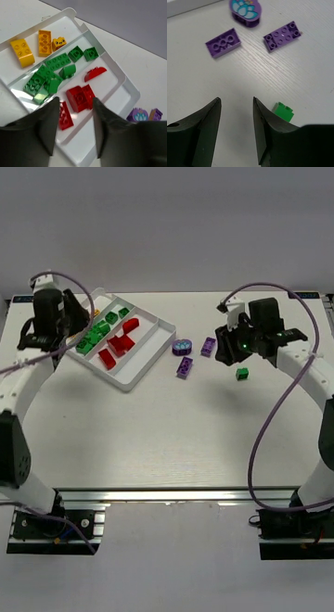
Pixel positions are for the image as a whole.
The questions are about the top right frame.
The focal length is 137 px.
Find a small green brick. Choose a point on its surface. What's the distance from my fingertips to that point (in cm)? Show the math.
Where the fingertips would meet: pixel (236, 100), depth ≈ 14.9 cm
Small green brick: pixel (283, 112), depth ≈ 24.5 cm
Ahead = object depth - fingertip depth = 24.5 - 14.9 = 9.6 cm
Right of the fingertips ≈ 8.0 cm
Down from the fingertips ≈ 3.1 cm
Straight-line distance = sqrt(ahead^2 + right^2 + down^2) = sqrt(9.6^2 + 8.0^2 + 3.1^2) = 12.9 cm
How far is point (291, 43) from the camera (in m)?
0.268
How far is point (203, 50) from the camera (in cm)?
28.6
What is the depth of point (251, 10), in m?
0.242
